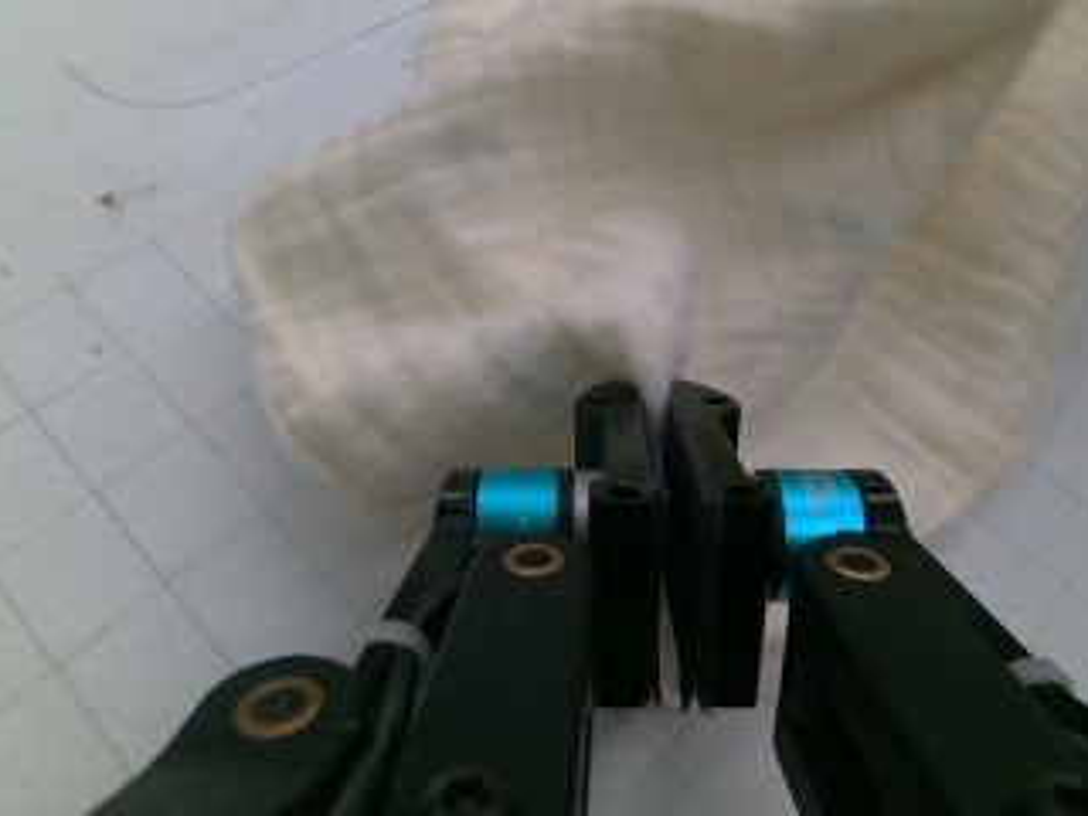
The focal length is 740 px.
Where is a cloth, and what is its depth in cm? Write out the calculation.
Position in the image: (746, 195)
Endpoints: (236, 266), (1065, 266)
Apparent span = 1065 - 236 = 829 px
True span ~ 16.8 cm
Distance = focal length * true span / apparent span = 740 * 16.8 / 829 = 15.0 cm
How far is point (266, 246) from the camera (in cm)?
13.1
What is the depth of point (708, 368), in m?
0.145
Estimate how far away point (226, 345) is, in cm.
15.4
